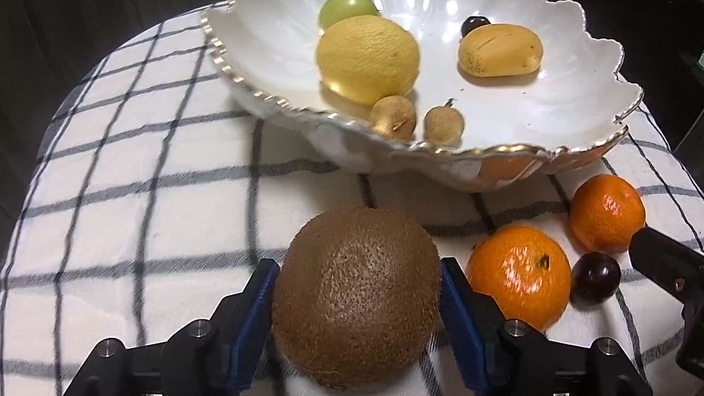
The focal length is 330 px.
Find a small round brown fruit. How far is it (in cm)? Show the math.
Pixel: (392, 116)
Edges: (368, 117), (416, 117)
Size in the image = 416 − 368 = 48 px
Physical size ≈ 2.5 cm
Depth = focal length × physical size ÷ size in the image = 330 × 2.5 ÷ 48 = 17.2 cm
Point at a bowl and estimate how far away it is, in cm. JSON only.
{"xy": [553, 119], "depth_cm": 19.6}
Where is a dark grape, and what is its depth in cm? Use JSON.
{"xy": [595, 272], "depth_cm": 12.0}
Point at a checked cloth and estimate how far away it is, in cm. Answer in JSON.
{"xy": [161, 192], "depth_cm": 16.3}
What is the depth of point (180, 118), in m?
0.202
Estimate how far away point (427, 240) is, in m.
0.103
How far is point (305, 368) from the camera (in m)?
0.088
